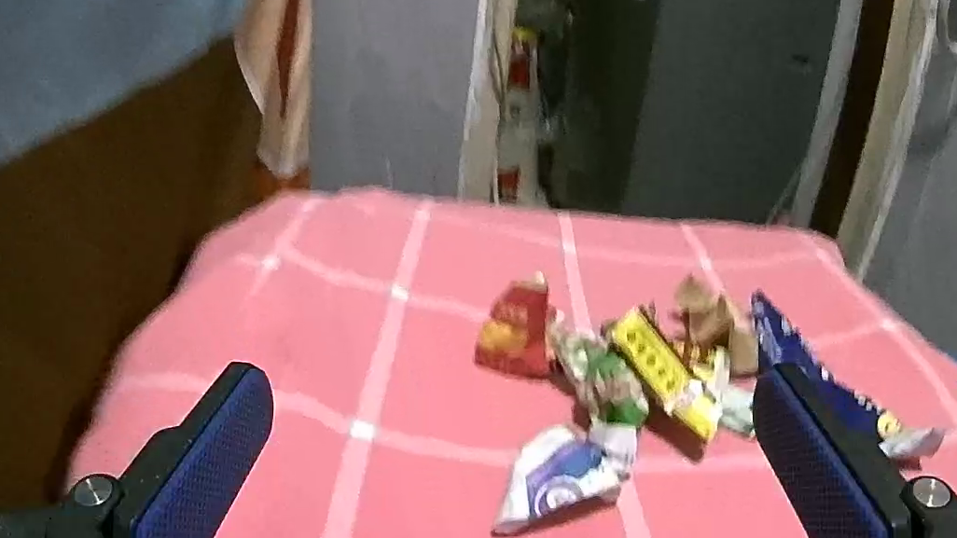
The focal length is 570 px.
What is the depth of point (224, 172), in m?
0.389
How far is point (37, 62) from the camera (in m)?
0.140
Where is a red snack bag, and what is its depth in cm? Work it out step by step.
Pixel: (511, 343)
Edge pixels: (512, 283), (512, 374)
Apparent span = 374 - 283 = 91 px
Real span ~ 4.4 cm
Distance = focal length * real span / apparent span = 570 * 4.4 / 91 = 27.6 cm
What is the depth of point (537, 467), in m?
0.190
